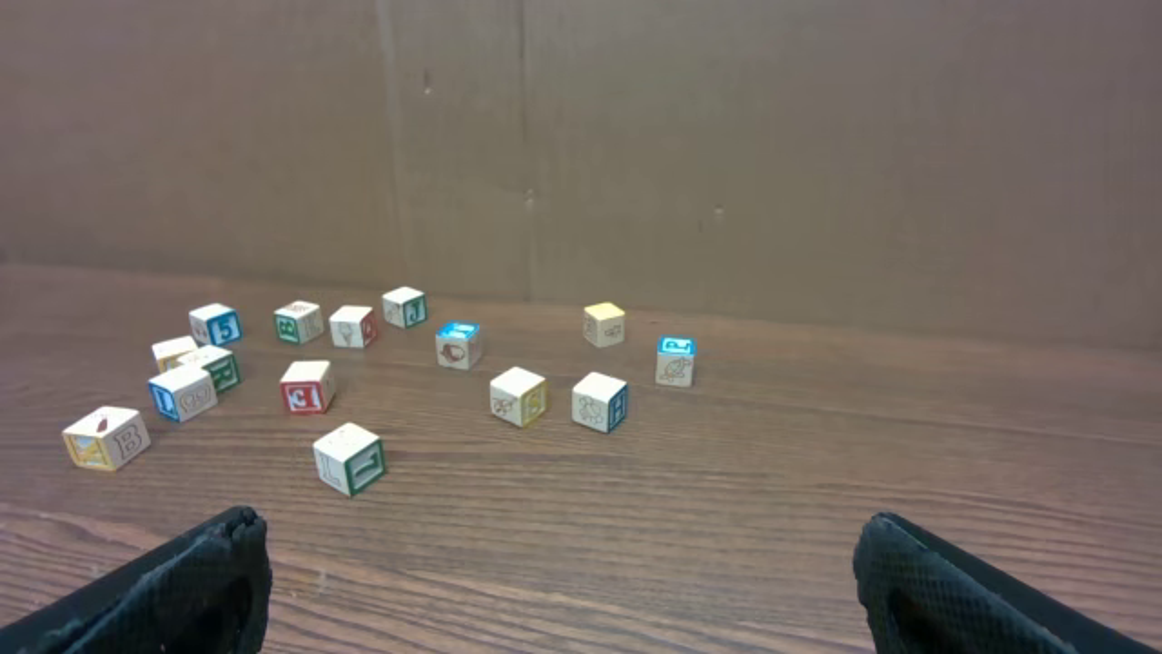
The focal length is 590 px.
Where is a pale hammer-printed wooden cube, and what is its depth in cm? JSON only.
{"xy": [106, 436], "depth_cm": 38.1}
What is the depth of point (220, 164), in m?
0.669
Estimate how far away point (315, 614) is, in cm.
29.4
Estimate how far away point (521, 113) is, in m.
0.576
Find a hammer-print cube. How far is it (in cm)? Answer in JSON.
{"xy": [309, 380], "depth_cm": 44.2}
